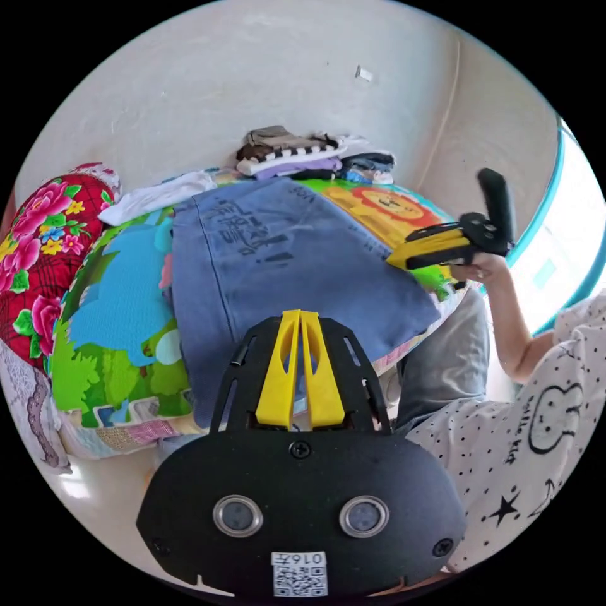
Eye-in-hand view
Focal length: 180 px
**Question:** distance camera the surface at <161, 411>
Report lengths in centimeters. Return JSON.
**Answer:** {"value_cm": 14.1}

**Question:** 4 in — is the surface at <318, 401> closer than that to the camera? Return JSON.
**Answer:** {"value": true}

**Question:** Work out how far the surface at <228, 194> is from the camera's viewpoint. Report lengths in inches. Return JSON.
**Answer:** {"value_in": 14.9}

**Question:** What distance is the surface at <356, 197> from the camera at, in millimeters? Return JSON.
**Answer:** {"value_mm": 541}

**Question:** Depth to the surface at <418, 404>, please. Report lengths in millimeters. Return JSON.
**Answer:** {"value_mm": 385}

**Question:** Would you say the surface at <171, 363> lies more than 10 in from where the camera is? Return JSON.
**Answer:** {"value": false}

